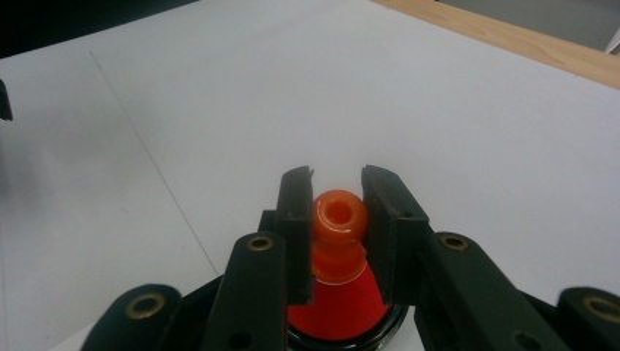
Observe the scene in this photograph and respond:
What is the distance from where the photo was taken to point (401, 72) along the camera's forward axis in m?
0.270

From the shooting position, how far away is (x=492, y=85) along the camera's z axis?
24.8 cm

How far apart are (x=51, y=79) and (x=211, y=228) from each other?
0.259 meters

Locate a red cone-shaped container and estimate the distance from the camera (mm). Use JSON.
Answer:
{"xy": [338, 297], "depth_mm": 136}

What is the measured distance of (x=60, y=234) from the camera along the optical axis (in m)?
0.183

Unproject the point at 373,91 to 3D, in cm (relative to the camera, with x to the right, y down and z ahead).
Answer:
(5.1, -6.7, 25.5)

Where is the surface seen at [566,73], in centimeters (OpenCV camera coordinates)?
(20.5, -8.1, 25.2)

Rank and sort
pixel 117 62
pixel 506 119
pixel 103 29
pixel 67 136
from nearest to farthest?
pixel 506 119
pixel 67 136
pixel 117 62
pixel 103 29

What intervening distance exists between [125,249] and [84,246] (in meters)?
0.025

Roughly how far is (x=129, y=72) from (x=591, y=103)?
0.384 meters

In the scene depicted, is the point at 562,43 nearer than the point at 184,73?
No

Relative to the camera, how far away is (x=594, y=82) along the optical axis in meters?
0.241

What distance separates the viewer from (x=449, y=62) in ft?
0.905

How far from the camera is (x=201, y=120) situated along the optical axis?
0.245 metres

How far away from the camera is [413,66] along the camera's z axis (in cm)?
27.4

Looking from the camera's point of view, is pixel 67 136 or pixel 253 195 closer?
pixel 253 195

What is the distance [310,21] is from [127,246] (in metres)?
0.289

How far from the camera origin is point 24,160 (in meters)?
0.229
